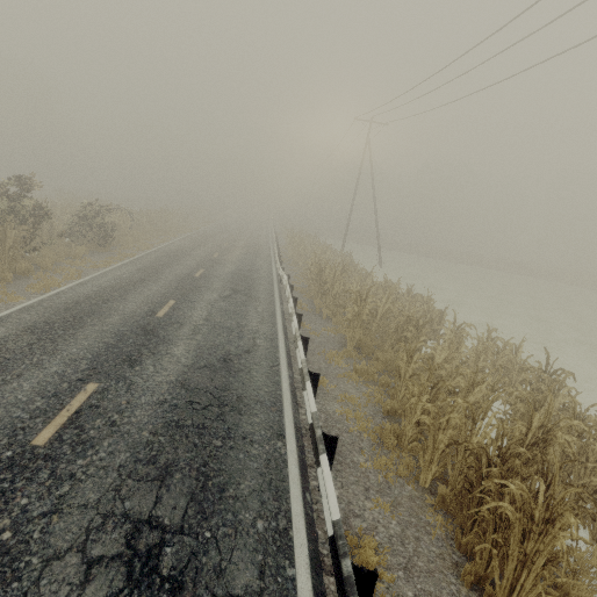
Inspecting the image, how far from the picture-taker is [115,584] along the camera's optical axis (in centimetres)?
353

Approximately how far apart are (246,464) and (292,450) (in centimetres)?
90

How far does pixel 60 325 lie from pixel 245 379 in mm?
4877

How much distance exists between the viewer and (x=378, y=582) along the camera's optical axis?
4.35 meters

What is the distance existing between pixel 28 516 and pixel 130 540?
3.82ft

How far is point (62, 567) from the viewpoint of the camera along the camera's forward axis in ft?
11.7

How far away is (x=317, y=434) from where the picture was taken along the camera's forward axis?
530cm

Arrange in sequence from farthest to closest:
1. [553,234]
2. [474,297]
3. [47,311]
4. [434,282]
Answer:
[553,234], [434,282], [474,297], [47,311]

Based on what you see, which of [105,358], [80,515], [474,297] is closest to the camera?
[80,515]

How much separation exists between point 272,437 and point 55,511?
10.6 ft

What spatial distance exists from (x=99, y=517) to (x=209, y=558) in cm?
134

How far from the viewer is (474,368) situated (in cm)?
1094

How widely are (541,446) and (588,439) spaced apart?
63.1 inches

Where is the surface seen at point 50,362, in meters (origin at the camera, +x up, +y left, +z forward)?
(-1.27, 4.89, 7.06)

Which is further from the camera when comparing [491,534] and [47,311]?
[47,311]

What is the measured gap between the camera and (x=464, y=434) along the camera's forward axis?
19.0 ft

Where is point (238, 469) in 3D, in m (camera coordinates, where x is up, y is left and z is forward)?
(-2.48, 0.89, 5.40)

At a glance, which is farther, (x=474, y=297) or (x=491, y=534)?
(x=474, y=297)

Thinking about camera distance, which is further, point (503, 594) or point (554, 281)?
point (554, 281)

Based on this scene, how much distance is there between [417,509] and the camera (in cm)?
569
